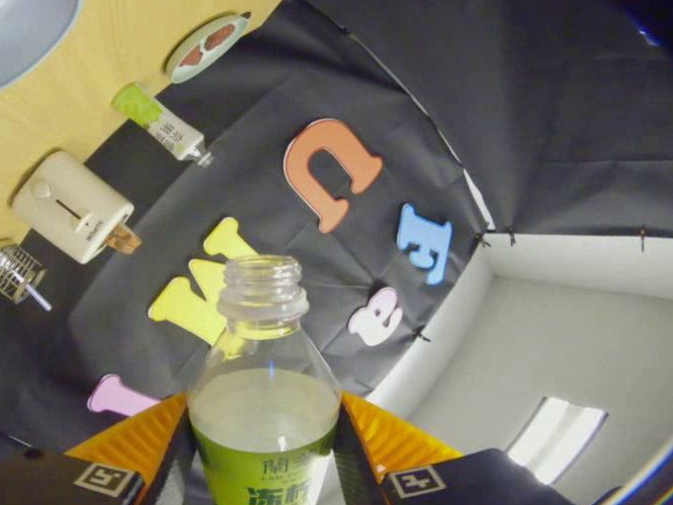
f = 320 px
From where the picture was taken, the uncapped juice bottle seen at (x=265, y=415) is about ninety-two millimetres away.
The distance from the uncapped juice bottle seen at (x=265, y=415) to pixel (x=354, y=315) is one thousand thirty-one millimetres.
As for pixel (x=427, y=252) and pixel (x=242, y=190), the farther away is pixel (x=427, y=252).
